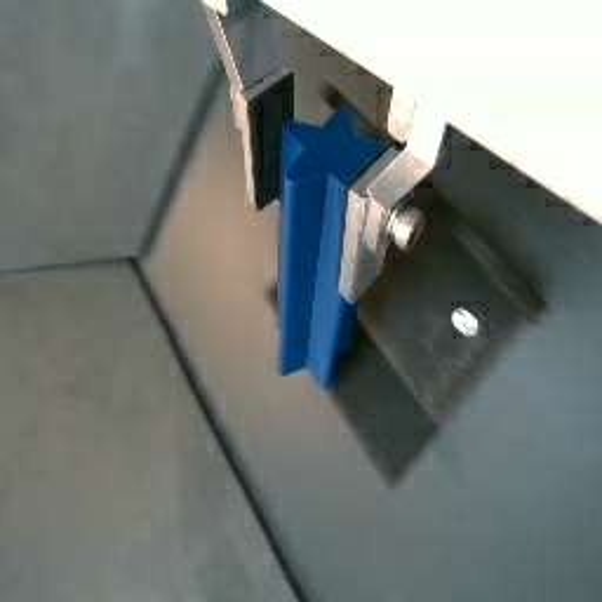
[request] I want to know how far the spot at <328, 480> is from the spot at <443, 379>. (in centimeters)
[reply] 10.3
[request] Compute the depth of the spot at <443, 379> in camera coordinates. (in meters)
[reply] 0.212
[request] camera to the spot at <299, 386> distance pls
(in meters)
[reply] 0.276
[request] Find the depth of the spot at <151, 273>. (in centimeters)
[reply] 37.5
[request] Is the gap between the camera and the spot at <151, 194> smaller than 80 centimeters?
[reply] Yes.
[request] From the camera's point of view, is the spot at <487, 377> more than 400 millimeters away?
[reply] No.
